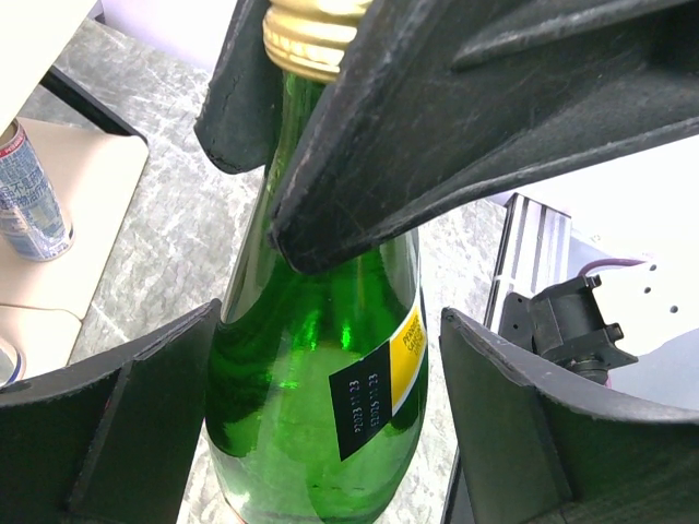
Using top-left origin pixel coordinates, which of the bottle located at (317, 390) or the silver-and-blue can located at (35, 226) has the minimum vertical coordinate?
the silver-and-blue can

If the photo were cut along a vertical line running between the bottle located at (317, 390) and the silver-and-blue can located at (35, 226), which piece would hold the bottle located at (317, 390), the right or left one?
right

If the bottle located at (317, 390) drifted to the left in the image, would it gain clearance from the silver-and-blue can located at (35, 226)?
no

